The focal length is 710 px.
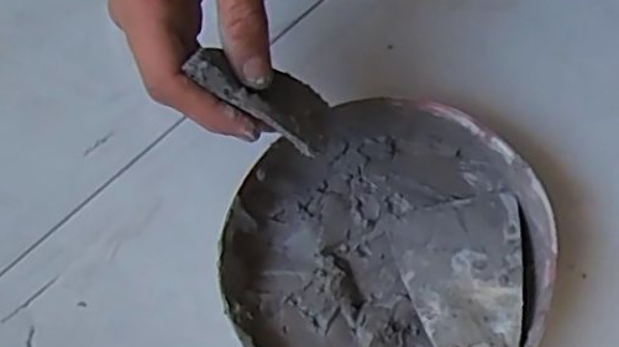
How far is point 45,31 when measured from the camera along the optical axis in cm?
46.3

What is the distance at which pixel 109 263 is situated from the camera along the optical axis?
409mm

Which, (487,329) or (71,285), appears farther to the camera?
(71,285)

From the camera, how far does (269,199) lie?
1.311 feet

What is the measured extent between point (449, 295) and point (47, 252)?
23.1cm

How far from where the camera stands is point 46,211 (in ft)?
1.373

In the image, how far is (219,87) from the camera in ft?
1.009

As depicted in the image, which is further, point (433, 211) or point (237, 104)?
point (433, 211)

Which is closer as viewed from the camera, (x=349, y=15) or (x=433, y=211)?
(x=433, y=211)

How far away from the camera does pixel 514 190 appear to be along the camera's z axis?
1.273 feet

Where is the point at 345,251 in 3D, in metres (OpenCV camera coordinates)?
(0.020, 0.044, 0.398)

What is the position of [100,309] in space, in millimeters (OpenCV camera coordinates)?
(-118, 77, 400)

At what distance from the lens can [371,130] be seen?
0.420 meters

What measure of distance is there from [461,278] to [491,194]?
0.170ft

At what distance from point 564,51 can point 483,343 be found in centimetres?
19.5

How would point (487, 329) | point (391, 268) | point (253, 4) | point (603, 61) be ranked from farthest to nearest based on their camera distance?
1. point (603, 61)
2. point (391, 268)
3. point (487, 329)
4. point (253, 4)

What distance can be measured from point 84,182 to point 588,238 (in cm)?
29.7

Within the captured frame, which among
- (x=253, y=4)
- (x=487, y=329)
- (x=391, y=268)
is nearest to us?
(x=253, y=4)

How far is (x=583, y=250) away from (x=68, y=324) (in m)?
0.294

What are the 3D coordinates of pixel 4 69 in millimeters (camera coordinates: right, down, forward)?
(-193, -66, 453)

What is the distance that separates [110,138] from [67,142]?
2.5 cm

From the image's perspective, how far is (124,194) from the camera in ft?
1.389

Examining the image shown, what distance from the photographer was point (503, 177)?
0.390 m
